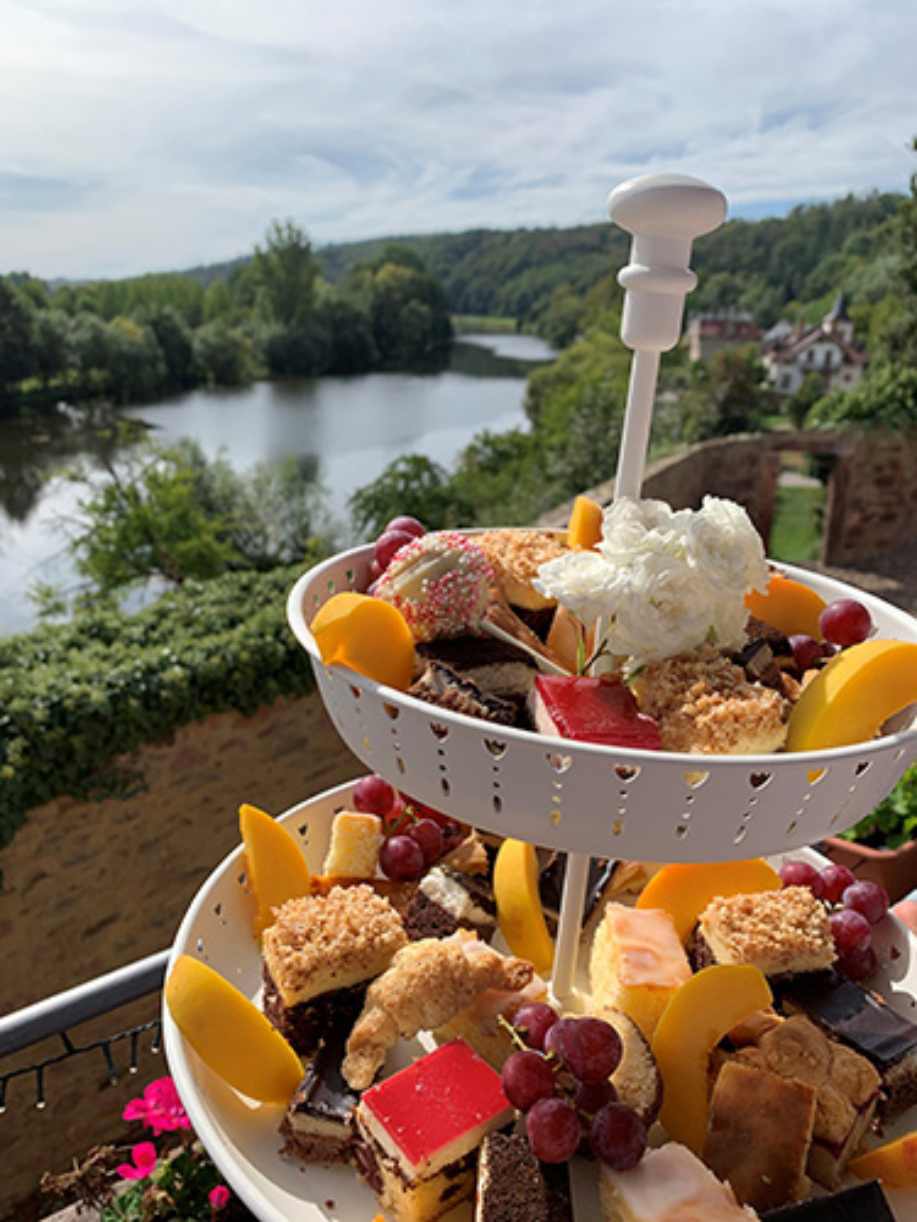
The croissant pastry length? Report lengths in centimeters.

Probably 6.4 centimetres.

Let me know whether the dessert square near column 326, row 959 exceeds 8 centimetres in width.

no

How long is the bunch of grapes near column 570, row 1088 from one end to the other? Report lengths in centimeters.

close to 5.8 centimetres

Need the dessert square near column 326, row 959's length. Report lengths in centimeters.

About 5.8 centimetres, I think.

